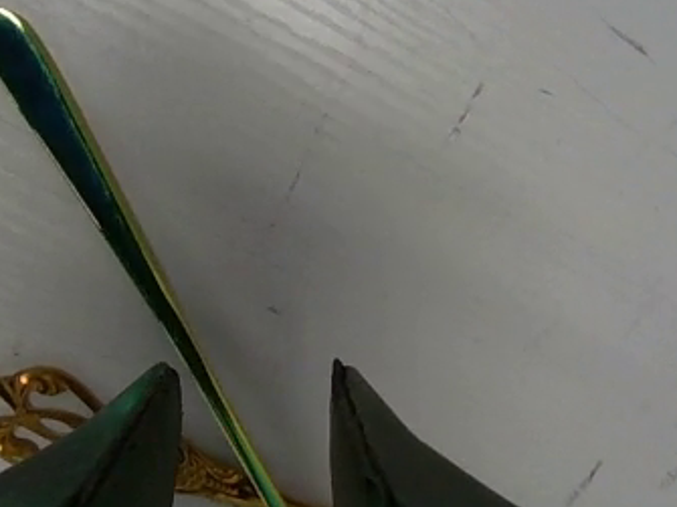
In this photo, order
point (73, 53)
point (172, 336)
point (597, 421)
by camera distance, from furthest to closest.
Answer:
1. point (597, 421)
2. point (172, 336)
3. point (73, 53)

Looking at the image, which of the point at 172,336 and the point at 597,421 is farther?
the point at 597,421

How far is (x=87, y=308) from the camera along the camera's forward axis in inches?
6.88

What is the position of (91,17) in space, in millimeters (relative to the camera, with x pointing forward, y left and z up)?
(158, 50, 48)

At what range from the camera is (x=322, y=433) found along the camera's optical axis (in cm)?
19.3

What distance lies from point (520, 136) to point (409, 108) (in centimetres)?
2.7

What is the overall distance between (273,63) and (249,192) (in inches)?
1.10

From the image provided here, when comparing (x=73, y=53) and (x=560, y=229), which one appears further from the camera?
(x=560, y=229)

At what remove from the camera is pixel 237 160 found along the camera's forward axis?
172 millimetres

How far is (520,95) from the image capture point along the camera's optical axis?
179mm

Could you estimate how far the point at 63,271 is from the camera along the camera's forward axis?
6.75 inches

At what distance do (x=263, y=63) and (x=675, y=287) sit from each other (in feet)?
0.374

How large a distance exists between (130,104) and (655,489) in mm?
168

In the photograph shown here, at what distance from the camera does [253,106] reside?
0.555 ft

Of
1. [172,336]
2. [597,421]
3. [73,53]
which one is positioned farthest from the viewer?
[597,421]

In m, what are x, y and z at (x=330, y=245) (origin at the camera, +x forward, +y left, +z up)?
(0.180, 0.002, 0.002)

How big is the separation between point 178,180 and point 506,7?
79 millimetres

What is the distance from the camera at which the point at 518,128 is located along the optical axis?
0.593 feet

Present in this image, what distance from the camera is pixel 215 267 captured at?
177 millimetres

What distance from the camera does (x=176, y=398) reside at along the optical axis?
0.466 feet

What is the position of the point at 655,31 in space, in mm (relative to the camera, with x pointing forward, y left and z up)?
(180, -69, 49)

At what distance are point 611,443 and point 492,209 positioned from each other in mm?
74
